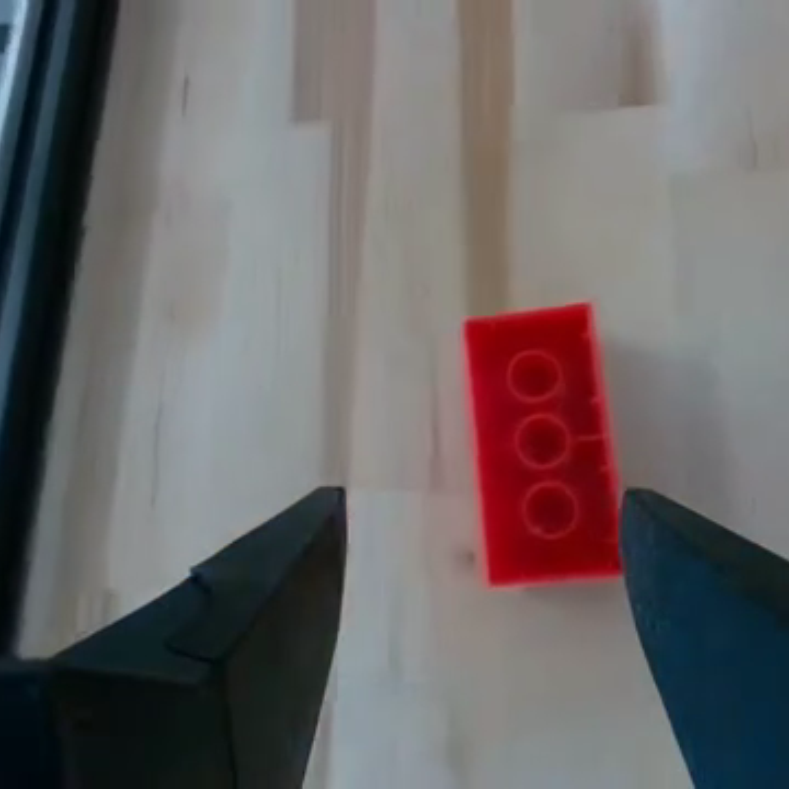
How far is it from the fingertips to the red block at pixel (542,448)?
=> 60 millimetres
